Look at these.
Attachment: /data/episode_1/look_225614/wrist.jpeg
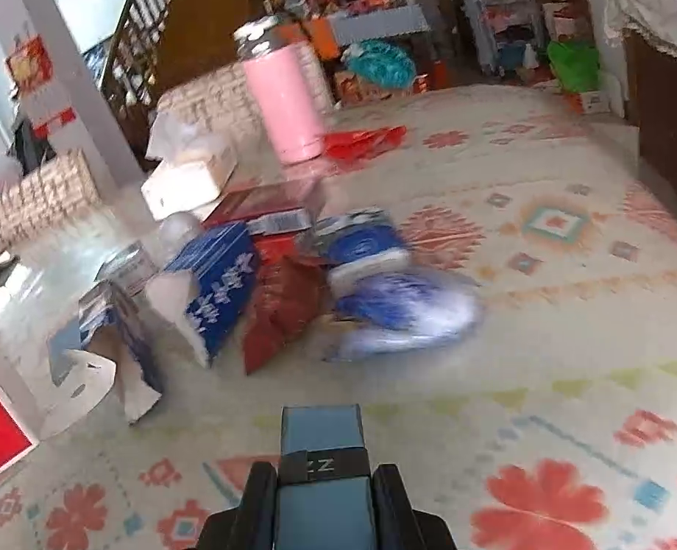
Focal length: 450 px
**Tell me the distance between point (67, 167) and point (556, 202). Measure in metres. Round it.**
0.96 m

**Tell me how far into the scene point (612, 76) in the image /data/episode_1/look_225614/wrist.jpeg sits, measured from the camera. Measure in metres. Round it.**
2.32 m

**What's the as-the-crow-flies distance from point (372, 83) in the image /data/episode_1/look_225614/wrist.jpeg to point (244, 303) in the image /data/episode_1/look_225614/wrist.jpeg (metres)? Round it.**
2.44 m

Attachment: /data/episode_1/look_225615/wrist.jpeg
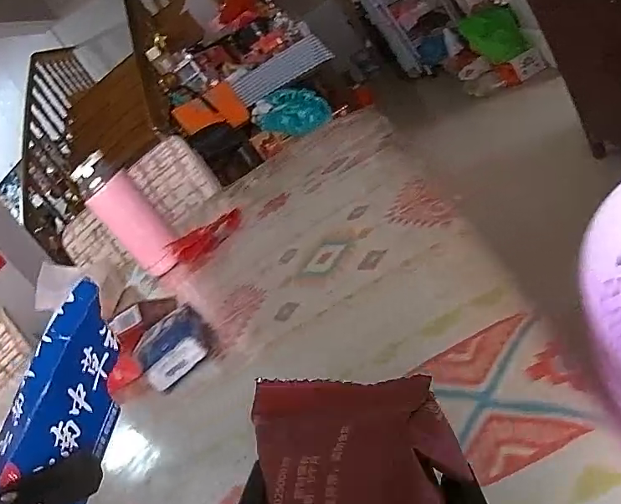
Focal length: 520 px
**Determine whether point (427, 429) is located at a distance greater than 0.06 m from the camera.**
yes

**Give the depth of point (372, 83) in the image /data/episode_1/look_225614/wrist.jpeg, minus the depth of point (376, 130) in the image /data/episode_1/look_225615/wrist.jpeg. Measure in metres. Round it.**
1.85 m

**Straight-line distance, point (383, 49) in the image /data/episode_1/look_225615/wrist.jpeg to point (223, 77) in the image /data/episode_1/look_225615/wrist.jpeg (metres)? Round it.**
1.84 m

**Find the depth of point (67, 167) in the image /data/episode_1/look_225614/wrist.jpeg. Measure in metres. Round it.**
0.87 m

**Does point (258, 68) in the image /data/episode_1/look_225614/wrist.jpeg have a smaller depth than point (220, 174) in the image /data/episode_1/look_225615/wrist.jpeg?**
yes

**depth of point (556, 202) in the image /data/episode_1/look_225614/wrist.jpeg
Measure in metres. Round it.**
0.32 m

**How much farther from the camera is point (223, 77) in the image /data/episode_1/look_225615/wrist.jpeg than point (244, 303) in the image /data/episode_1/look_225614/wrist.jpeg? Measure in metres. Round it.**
2.78 m

